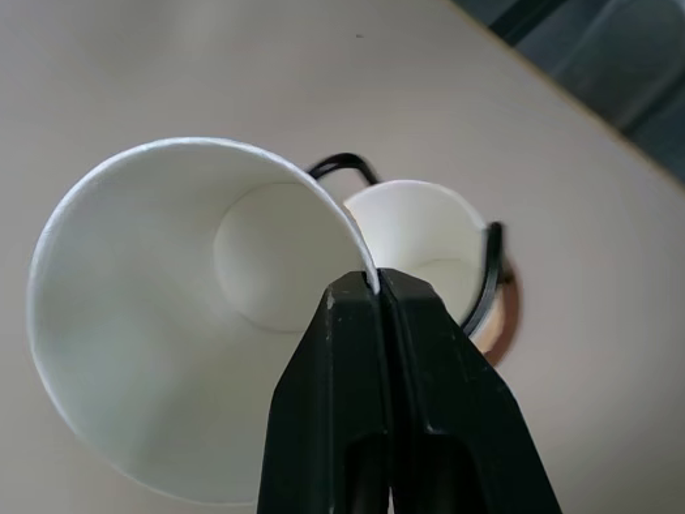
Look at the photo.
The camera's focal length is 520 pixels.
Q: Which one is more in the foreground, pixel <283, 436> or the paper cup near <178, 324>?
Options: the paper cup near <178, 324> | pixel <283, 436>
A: pixel <283, 436>
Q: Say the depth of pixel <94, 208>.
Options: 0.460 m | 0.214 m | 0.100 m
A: 0.100 m
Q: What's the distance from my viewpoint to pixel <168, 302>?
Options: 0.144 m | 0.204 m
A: 0.144 m
